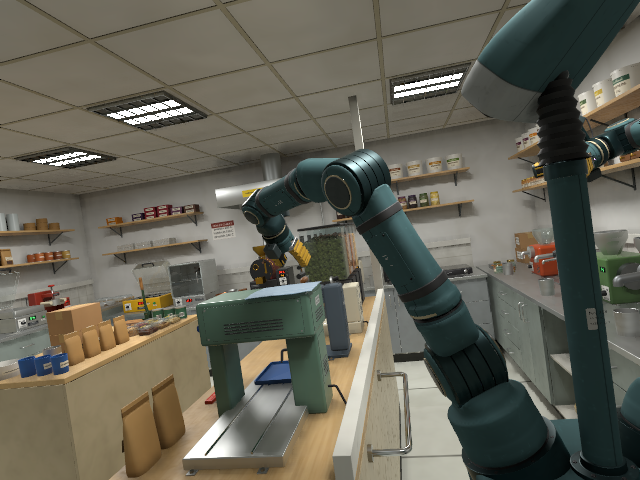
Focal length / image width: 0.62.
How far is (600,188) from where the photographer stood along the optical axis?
9.544 feet

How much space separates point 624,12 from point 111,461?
8.912 ft

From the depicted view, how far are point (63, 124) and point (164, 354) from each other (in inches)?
65.86

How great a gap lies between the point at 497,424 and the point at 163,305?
4.513 metres

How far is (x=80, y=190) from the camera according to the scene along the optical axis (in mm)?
5065

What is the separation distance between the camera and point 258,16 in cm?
170.9

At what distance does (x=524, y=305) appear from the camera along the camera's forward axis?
279.6cm

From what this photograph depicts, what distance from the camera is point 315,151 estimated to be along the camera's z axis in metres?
4.719

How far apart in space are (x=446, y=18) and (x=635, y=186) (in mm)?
1607

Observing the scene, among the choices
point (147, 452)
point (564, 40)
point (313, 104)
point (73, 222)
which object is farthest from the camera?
point (73, 222)

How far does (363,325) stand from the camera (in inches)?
82.49

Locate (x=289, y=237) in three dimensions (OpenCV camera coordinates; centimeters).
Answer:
(-7.7, -0.6, 101.4)

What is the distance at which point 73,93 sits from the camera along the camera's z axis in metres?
2.207

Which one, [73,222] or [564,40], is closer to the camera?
[564,40]

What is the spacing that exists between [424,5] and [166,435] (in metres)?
1.952

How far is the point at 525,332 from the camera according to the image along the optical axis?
2.931 m

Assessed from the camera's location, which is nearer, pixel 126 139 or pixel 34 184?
pixel 126 139

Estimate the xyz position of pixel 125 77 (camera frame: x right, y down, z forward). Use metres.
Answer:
(-1.012, -0.846, 2.103)

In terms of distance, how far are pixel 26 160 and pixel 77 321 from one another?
5.688ft

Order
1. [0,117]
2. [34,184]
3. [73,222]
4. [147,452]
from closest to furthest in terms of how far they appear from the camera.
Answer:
[147,452]
[0,117]
[34,184]
[73,222]

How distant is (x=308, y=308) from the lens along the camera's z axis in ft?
3.734

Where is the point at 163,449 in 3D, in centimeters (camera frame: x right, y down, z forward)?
(-43.0, 57.6, 111.1)
